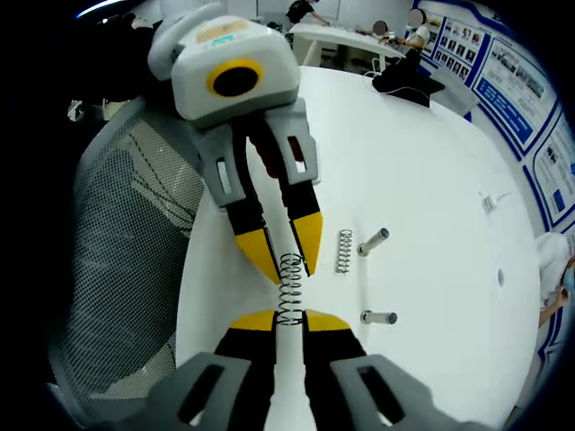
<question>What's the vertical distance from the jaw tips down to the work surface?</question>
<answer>0.07 meters</answer>
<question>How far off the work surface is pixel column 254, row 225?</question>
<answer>0.10 meters</answer>
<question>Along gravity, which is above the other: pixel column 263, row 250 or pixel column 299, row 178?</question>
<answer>Pixel column 299, row 178</answer>
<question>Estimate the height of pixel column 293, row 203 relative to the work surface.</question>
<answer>0.10 meters</answer>
